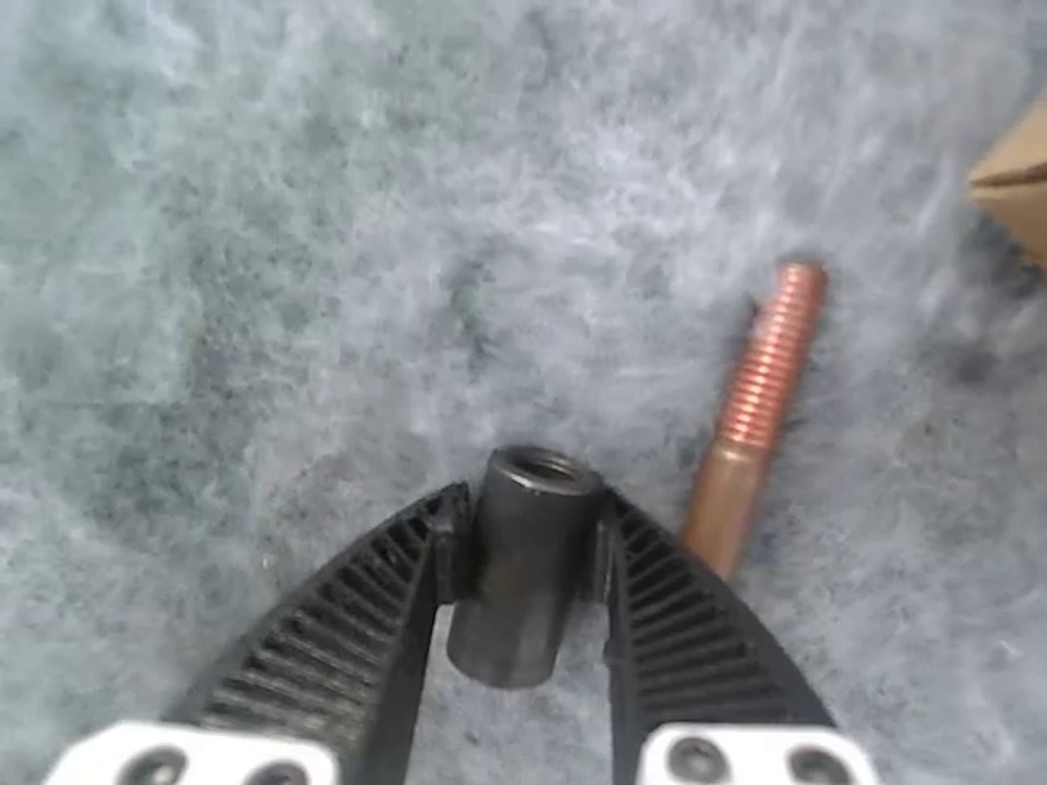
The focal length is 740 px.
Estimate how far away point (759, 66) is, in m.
0.108
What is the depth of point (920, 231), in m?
0.110
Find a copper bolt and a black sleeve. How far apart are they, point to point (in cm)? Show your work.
Copper bolt: at (753, 417), depth ≈ 11.1 cm
Black sleeve: at (521, 573), depth ≈ 11.3 cm
Offset in the image plane ≈ 4.2 cm
Depth offset = 11.3 − 11.1 = 0.2 cm
Distance = √(offset in the image plane² + depth offset²) = √(4.2² + 0.2²) = 4.2 cm
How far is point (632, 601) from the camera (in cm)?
9.9
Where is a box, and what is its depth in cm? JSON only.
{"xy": [1018, 172], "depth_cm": 9.5}
